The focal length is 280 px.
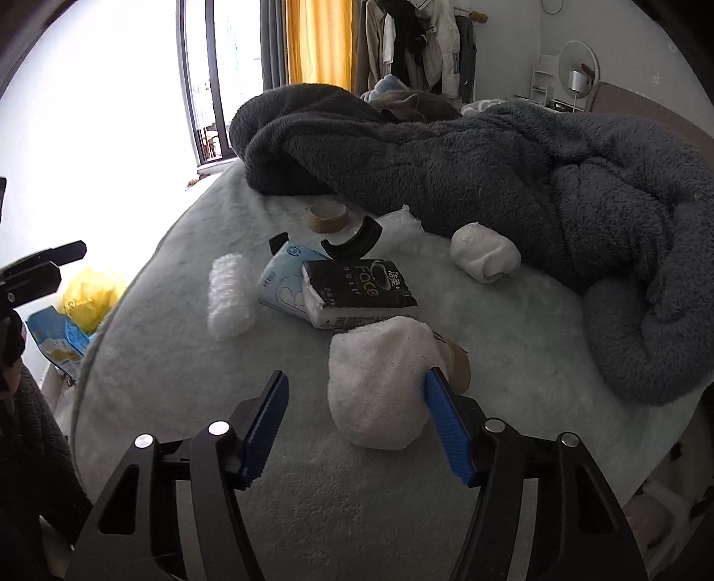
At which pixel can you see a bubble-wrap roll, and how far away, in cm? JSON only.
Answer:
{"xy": [230, 294], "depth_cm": 16.9}

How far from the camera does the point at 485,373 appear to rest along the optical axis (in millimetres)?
163

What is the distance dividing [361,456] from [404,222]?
0.207 m

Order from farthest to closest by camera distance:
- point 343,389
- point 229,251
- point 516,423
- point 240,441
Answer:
point 229,251 → point 516,423 → point 343,389 → point 240,441

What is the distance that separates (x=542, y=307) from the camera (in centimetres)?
21.0

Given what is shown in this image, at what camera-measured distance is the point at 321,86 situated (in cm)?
36.1

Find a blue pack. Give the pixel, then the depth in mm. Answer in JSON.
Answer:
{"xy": [280, 286], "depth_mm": 184}

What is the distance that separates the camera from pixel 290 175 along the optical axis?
357 millimetres

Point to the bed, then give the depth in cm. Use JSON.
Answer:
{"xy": [178, 384], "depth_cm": 14.8}

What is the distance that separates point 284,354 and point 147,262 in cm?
26.2

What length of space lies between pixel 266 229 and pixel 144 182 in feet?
5.450

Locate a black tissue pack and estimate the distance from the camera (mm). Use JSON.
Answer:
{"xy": [357, 291], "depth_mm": 180}

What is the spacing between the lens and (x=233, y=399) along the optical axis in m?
0.144

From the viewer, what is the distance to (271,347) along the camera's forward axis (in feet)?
0.573

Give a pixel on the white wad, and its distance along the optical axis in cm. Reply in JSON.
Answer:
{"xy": [379, 389], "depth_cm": 11.0}

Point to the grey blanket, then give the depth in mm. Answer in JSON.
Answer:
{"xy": [491, 170], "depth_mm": 259}

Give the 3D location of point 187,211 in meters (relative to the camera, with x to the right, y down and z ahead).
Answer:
(-0.287, -0.151, 0.382)

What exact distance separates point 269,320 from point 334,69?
6.615ft

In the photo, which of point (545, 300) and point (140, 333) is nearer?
point (140, 333)

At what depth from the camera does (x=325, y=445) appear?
0.129 meters

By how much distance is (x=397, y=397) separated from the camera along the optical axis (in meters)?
0.111

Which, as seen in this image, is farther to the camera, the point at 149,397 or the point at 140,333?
the point at 140,333

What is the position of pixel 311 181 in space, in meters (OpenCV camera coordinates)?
(-0.066, -0.173, 0.368)
